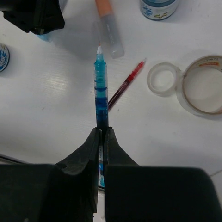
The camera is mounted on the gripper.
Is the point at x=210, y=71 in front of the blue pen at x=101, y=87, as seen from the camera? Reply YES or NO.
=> NO
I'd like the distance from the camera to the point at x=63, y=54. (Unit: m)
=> It's roughly 0.340 m from the lens.
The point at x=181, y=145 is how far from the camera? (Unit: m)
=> Its depth is about 0.294 m.
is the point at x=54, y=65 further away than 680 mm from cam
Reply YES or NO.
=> NO
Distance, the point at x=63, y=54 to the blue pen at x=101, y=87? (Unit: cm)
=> I get 24.4 cm.
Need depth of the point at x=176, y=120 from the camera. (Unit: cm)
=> Depth: 29.7 cm.
